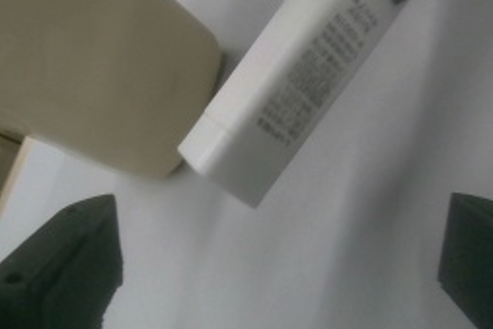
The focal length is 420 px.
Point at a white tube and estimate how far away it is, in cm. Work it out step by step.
Pixel: (326, 28)
Opposite edges: (258, 40), (335, 97)
Span in pixels = √((335 − 258)² + (97 − 40)²) = 96 px
Physical span ≈ 2.3 cm
Depth = focal length × physical span / span in pixels = 420 × 2.3 / 96 = 10.1 cm
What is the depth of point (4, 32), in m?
0.141
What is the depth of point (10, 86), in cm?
14.8
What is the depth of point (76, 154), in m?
0.187
